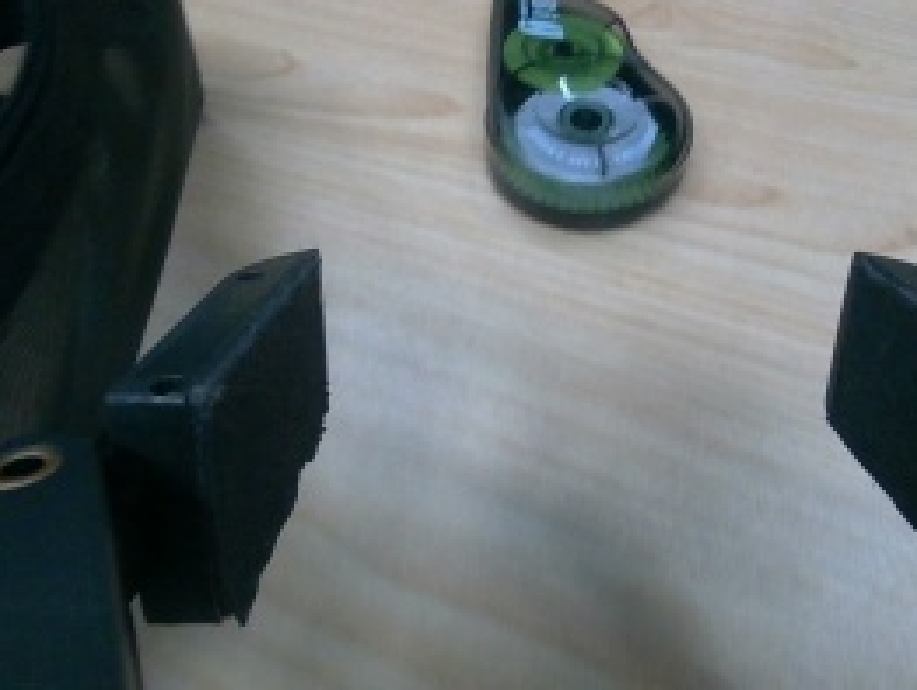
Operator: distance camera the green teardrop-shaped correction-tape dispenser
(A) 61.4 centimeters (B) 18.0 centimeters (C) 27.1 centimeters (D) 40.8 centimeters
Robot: B
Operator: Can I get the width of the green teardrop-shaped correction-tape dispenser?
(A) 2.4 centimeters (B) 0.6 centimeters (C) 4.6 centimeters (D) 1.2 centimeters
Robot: C
